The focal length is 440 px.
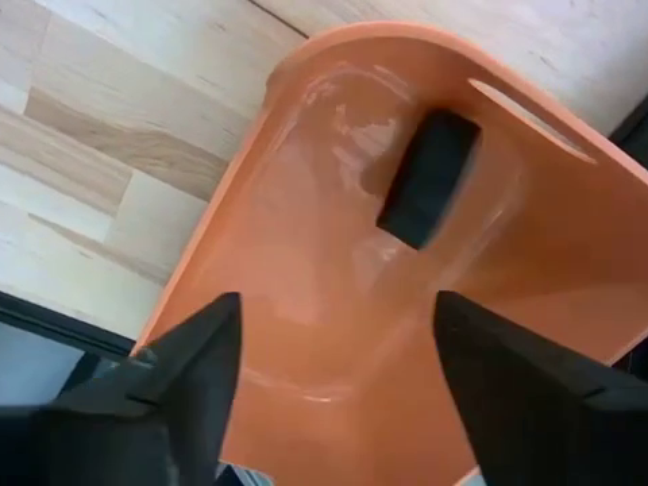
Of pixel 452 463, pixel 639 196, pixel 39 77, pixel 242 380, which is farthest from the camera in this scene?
pixel 242 380

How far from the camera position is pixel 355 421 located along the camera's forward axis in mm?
241

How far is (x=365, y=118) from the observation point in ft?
0.614

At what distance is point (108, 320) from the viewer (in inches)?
9.43

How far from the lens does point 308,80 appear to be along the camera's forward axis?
175 mm

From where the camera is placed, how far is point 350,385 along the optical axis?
0.828ft

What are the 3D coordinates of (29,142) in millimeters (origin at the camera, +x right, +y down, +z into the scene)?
(-128, -44, 183)

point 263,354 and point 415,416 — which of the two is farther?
point 263,354

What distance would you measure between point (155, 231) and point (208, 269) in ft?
0.104

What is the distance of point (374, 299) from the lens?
9.29 inches

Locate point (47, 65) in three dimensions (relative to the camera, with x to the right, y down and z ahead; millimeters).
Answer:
(-110, -71, 167)

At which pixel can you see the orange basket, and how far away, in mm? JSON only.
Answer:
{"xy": [552, 311], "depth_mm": 179}

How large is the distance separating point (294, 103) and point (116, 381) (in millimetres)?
142

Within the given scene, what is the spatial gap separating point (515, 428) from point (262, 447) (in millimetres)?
170

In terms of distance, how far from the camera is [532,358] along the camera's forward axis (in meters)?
0.073

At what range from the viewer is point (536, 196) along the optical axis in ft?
0.639

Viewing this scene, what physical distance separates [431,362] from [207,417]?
0.554ft

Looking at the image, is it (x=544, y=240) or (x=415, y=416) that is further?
(x=415, y=416)
